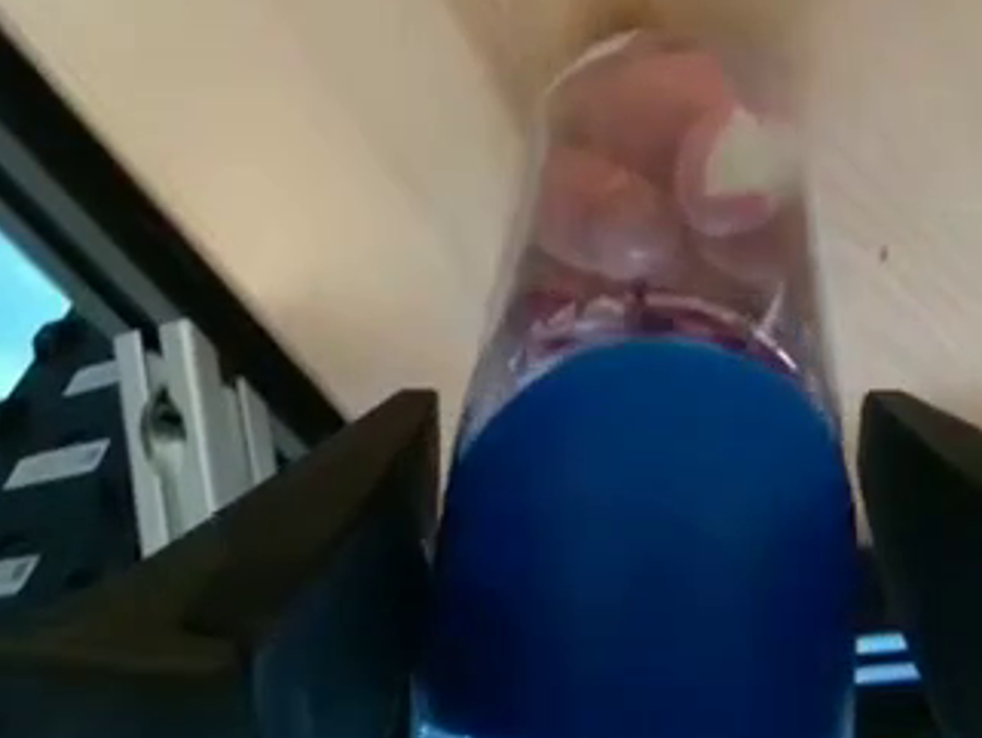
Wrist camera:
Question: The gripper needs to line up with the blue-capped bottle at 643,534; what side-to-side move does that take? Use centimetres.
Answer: 0.5 to the left

